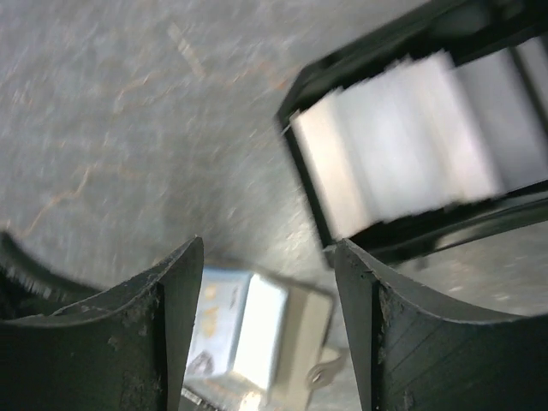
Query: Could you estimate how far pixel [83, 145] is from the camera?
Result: approx. 37.2 cm
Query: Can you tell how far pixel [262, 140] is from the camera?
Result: approx. 28.8 cm
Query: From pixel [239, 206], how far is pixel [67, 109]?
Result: approx. 24.9 cm
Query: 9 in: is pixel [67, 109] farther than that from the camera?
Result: yep
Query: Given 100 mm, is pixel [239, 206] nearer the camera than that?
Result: nope
